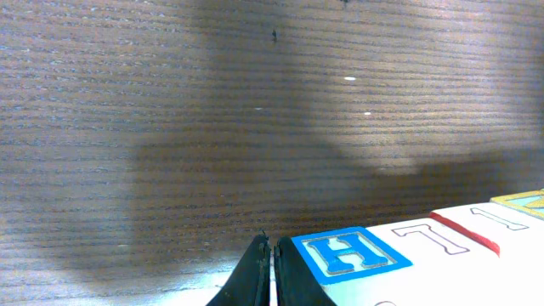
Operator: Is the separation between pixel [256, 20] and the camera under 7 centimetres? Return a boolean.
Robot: false
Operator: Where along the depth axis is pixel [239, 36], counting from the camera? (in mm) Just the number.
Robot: 112
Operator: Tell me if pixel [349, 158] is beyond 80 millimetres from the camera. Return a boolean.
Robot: true
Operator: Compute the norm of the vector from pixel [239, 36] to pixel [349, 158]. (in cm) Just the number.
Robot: 7.0
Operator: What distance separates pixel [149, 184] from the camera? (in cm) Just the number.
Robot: 10.4
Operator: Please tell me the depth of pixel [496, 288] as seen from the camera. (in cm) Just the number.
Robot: 8.8
